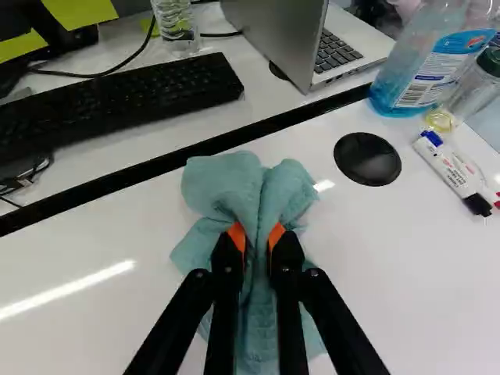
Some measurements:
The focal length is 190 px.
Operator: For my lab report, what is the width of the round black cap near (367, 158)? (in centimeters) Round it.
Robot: roughly 9 cm
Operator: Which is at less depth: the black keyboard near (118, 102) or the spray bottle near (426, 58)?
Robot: the spray bottle
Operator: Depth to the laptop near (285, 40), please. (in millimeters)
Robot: roughly 274 mm
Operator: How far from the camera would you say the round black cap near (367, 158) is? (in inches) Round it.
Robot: roughly 10 in
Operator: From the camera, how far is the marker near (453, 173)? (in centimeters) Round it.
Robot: roughly 23 cm
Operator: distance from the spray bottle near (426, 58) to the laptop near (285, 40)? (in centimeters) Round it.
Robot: roughly 18 cm
